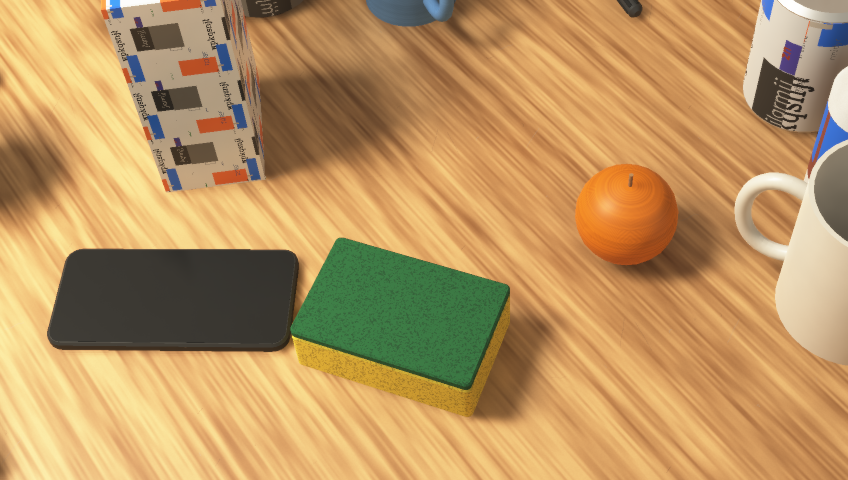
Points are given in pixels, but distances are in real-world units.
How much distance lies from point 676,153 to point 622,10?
14.0 centimetres

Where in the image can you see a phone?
(175, 300)

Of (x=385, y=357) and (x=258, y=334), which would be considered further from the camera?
(x=258, y=334)

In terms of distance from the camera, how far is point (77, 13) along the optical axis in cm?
96.0

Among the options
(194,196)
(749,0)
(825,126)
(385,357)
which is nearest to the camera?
(385,357)

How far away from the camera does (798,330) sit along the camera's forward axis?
2.461 ft

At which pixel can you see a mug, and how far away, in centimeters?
[809,253], 70.1 centimeters

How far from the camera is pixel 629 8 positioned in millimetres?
918

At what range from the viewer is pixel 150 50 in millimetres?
745

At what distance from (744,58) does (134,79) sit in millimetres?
426

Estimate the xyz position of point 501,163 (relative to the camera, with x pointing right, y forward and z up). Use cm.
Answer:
(5.2, 85.1, 5.2)

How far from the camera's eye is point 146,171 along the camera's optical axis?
86.4cm

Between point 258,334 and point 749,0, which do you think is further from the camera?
point 749,0

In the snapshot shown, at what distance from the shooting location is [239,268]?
802mm

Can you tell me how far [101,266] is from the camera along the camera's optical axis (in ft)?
2.654

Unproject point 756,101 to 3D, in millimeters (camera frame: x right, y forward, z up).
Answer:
(225, 851, 94)

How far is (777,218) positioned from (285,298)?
31.9cm

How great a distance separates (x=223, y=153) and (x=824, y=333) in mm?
392

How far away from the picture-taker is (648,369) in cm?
75.2
